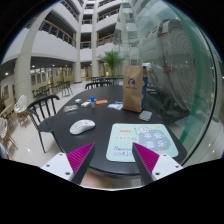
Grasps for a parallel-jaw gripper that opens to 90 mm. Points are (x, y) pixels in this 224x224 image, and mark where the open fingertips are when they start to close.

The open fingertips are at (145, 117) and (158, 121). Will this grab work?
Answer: No

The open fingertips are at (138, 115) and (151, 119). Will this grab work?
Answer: Yes

